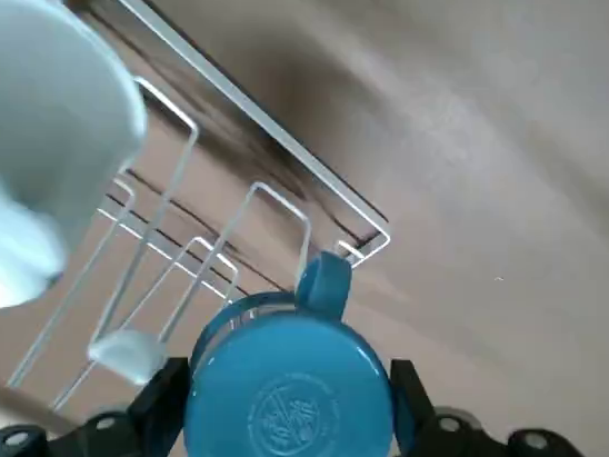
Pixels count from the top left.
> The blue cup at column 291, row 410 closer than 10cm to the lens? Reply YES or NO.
NO
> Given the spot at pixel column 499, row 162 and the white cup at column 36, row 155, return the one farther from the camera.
spot at pixel column 499, row 162
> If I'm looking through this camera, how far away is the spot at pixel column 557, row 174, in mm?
249
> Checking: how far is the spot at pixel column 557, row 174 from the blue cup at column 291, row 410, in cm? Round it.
21
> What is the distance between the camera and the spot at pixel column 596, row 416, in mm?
382
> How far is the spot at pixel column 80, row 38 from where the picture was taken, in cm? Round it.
14
